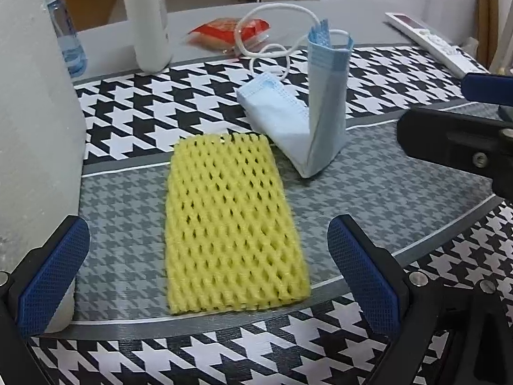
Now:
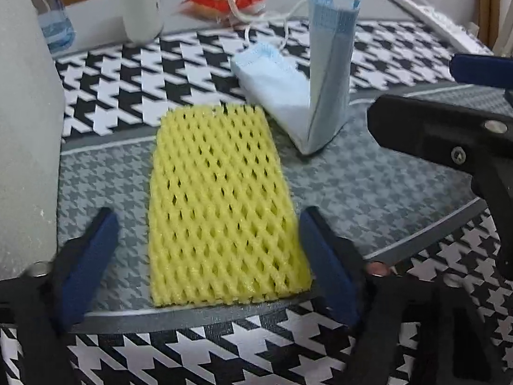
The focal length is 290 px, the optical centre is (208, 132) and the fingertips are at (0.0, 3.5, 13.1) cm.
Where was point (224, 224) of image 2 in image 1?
[233, 241]
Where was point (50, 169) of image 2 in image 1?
[71, 191]
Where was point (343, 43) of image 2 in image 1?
[338, 80]
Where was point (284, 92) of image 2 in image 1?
[286, 121]
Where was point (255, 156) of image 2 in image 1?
[260, 180]
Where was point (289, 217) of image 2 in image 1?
[290, 234]
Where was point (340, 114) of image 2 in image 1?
[337, 140]
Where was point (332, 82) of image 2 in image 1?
[328, 112]
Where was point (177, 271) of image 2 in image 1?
[192, 282]
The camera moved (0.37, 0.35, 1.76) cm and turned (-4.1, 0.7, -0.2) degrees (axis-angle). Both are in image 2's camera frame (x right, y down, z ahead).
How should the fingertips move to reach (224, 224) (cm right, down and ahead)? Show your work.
Same point in image 1: (233, 241)
Lens distortion: small
Without the rotation = (233, 241) rotated by (4.1, -0.7, 0.2) degrees = (229, 218)
Shift in y = 218 - 224 = -6 px, too small to triangulate
Depth by eye ≈ 12.7 cm
Right of the camera ≈ 0.8 cm
Down from the camera ≈ 4.2 cm
Offset = (right, down, depth) - fingertips = (0.8, 4.2, 12.7) - (0.0, 3.5, 13.1) = (0.8, 0.7, -0.4) cm
Would the fingertips close on that exact spot? yes
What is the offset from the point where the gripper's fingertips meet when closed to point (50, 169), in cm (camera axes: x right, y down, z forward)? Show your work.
Same point in image 1: (71, 191)
Lens distortion: too large to triangulate
Depth by eye ≈ 14.3 cm
Right of the camera ≈ -8.8 cm
Down from the camera ≈ 2.0 cm
Offset = (right, down, depth) - fingertips = (-8.8, 2.0, 14.3) - (0.0, 3.5, 13.1) = (-8.8, -1.5, 1.2) cm
Would the fingertips close on that exact spot? no
